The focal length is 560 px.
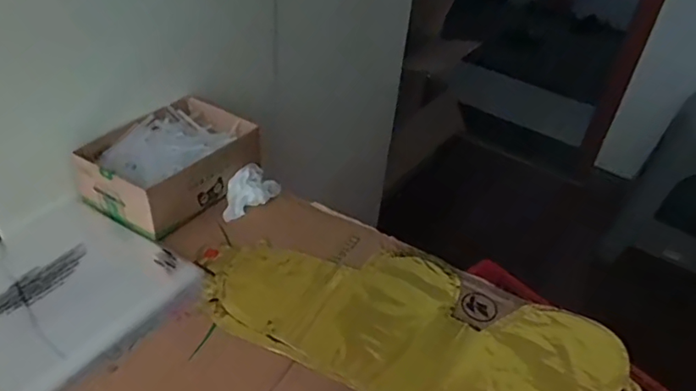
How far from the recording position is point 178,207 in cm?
62.6

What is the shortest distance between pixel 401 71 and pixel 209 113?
0.550 m

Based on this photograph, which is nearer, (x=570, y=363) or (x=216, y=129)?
(x=570, y=363)

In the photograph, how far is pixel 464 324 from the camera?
22.46 inches

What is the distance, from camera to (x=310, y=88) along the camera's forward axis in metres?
1.164

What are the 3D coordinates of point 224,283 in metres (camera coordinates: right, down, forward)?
(-0.128, 0.091, 0.583)

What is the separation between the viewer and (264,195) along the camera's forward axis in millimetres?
688

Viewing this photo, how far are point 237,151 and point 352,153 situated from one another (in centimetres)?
62.2

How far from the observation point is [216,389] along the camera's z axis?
484mm

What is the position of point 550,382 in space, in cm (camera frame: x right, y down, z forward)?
(19.6, 18.1, 54.0)

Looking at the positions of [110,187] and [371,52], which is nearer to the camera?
[110,187]

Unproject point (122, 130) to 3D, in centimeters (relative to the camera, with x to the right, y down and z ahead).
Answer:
(-27.5, -7.9, 68.3)

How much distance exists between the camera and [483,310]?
0.590 meters

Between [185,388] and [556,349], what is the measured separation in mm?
361

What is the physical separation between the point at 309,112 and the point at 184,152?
1.931 feet

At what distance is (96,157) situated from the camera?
2.102 ft

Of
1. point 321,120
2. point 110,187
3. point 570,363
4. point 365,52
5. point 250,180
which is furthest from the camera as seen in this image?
point 321,120

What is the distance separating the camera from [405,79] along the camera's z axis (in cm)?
120.2

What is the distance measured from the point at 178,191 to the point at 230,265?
101mm

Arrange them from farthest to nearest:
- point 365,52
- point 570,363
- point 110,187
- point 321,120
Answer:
point 321,120, point 365,52, point 110,187, point 570,363

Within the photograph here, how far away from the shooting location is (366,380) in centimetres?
50.8

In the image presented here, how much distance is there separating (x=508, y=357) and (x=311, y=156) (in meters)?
0.825

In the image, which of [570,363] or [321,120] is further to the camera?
[321,120]
